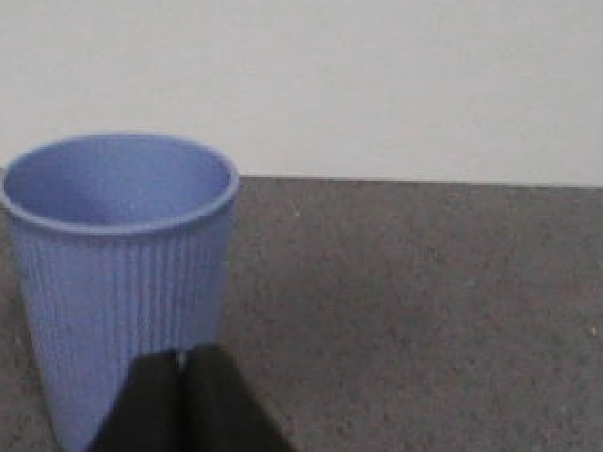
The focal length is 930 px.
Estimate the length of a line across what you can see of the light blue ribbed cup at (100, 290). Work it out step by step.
Real span ~ 6.8 cm
Edges: (26, 308), (223, 263)
Span in the image = sqrt((223 - 26)**2 + (308 - 263)**2) = 202 px
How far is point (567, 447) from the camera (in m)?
0.349
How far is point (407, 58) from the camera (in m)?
0.534
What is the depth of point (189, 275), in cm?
29.7
